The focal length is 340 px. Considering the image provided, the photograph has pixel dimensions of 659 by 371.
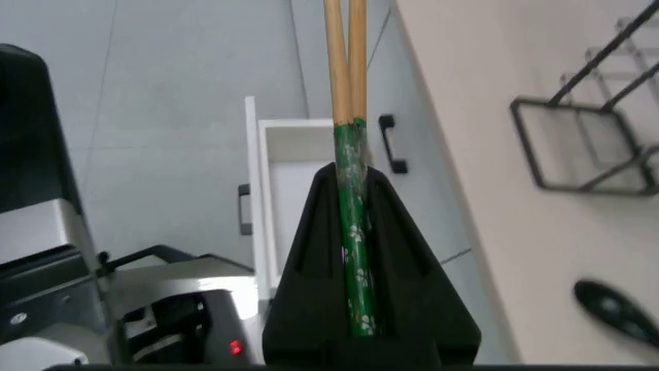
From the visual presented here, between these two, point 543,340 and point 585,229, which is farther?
point 585,229

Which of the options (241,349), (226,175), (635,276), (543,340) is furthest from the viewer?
(226,175)

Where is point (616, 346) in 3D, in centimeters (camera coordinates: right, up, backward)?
(25.1, -13.9, -29.3)

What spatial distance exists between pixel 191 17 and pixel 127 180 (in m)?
0.786

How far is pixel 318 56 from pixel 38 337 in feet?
3.341

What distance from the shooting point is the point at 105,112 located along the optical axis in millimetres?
1228

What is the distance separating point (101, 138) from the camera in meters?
1.185

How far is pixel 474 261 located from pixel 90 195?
1.199 m

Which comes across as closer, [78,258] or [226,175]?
[78,258]

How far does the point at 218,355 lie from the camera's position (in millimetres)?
734

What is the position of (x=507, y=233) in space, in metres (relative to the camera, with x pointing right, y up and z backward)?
(0.171, -0.045, -0.322)

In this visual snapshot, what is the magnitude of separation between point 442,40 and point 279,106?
915mm

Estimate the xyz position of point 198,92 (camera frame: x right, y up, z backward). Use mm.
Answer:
(-496, 361, -1278)

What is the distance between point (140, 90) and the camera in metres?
1.276

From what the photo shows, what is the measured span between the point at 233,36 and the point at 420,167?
124.3 cm

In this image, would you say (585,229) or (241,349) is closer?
(585,229)

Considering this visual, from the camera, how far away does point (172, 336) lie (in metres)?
0.774

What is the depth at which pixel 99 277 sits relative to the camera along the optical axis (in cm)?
34.3

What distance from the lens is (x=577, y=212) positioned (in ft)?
1.141

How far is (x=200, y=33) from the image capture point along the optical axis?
1404mm

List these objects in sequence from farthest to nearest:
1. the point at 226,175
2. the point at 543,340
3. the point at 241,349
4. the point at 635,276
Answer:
the point at 226,175, the point at 241,349, the point at 635,276, the point at 543,340

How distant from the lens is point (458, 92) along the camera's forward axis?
1.287 feet

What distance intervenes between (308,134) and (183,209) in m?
0.604
